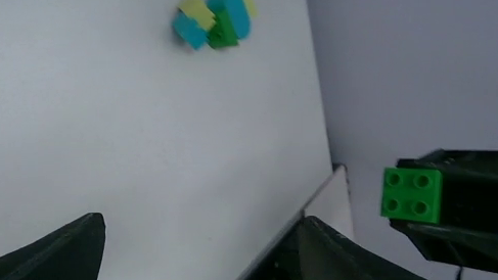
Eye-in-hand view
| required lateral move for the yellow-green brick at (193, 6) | left |
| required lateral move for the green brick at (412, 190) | right |
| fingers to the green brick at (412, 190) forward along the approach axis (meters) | 0.065 |
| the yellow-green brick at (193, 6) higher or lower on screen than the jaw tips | higher |
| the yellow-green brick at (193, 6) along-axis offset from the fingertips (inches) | 13.6 |
